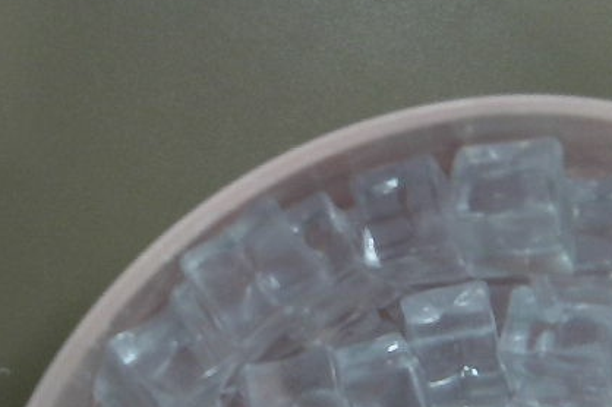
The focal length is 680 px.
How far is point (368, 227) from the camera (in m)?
0.15
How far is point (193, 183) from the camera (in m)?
0.21
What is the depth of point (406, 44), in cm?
21.7
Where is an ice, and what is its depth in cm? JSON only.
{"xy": [513, 213], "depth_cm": 13.5}
